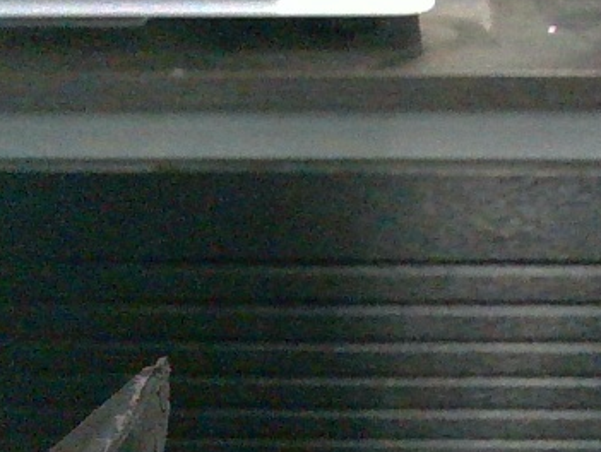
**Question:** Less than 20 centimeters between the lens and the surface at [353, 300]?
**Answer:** no

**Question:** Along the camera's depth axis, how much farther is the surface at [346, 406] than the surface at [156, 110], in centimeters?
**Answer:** about 6.5 centimeters

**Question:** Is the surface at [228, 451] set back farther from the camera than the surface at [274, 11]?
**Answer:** yes

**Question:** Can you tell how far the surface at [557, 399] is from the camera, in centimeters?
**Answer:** about 33.3 centimeters

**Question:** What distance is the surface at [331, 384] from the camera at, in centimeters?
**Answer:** about 34.7 centimeters

